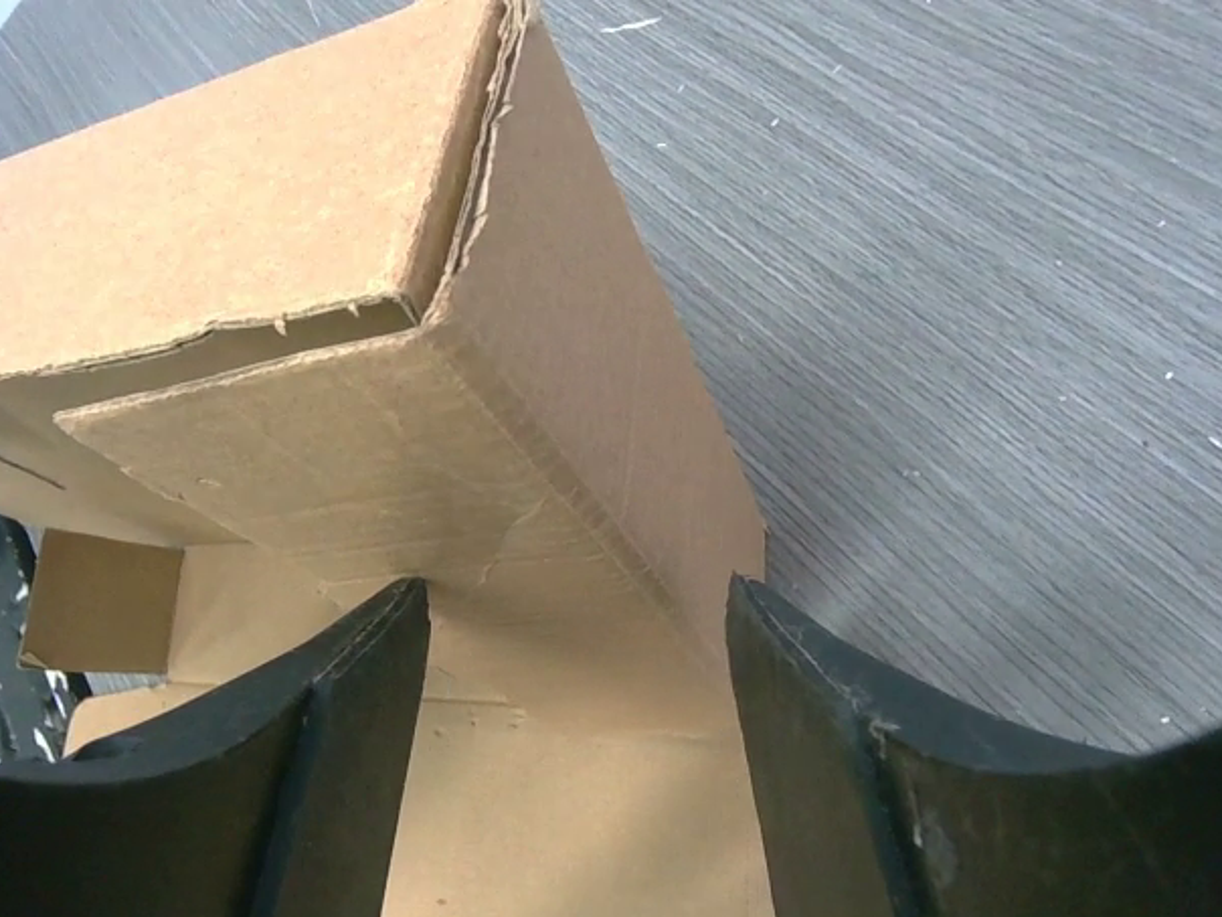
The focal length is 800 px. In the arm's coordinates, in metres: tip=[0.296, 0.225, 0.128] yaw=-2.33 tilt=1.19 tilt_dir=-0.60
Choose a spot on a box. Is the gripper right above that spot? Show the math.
Box: at (320, 314)
Where the gripper would land: (570, 590)
Gap right in the picture ≈ 0.002 m
Gap up in the picture ≈ 0.017 m
Picture right, in the arm's axes = (cos(yaw), sin(yaw)) = (cos(-2.33), sin(-2.33)) = (-0.688, -0.725)
Picture up, in the arm's axes = (-sin(yaw), cos(yaw)) = (0.725, -0.688)
Move = gap right × picture right + gap up × picture up = 0.002 × (-0.688, -0.725) + 0.017 × (0.725, -0.688) = (0.011, -0.013) m
New position = tip + move = (0.296, 0.225) + (0.011, -0.013) = (0.307, 0.212) m
Length of the move = √(0.011² + (-0.013)²) = 0.017 m
Lined up (within 0.02 m)? 0.017 < 0.02, so yes
